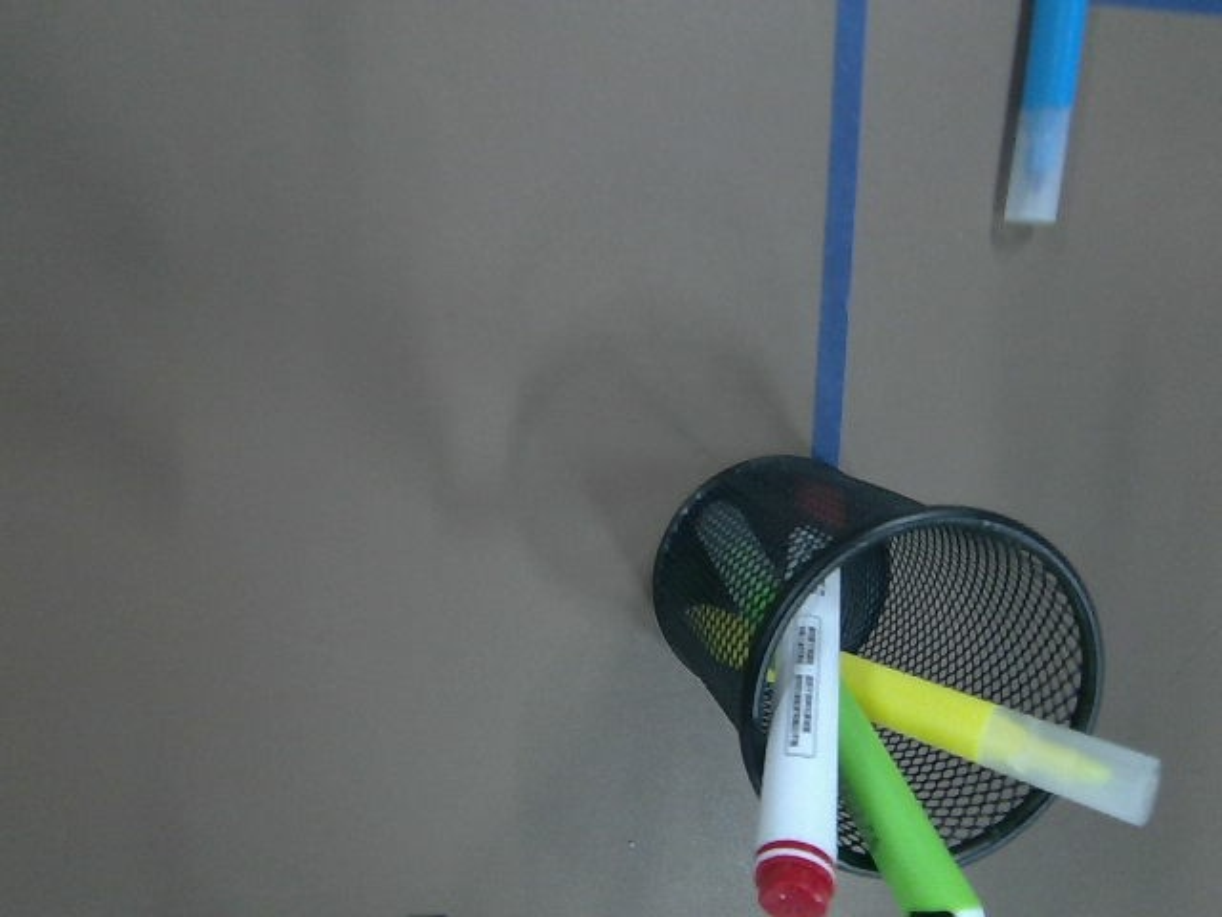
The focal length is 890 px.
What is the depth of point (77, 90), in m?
0.232
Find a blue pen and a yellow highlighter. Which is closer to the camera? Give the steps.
Blue pen: at (1054, 109), depth ≈ 27.6 cm
Yellow highlighter: at (1066, 763), depth ≈ 20.2 cm
Depths: 20.2 < 27.6
Closer to the camera: yellow highlighter
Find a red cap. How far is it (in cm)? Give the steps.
Position in the image: (795, 887)
Opposite edges: (758, 886), (833, 886)
Size in the image = 833 - 758 = 75 px
True size ≈ 1.4 cm
Distance = focal length × true size / size in the image = 890 × 1.4 / 75 = 16.6 cm
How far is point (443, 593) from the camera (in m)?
0.274
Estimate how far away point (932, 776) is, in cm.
23.8
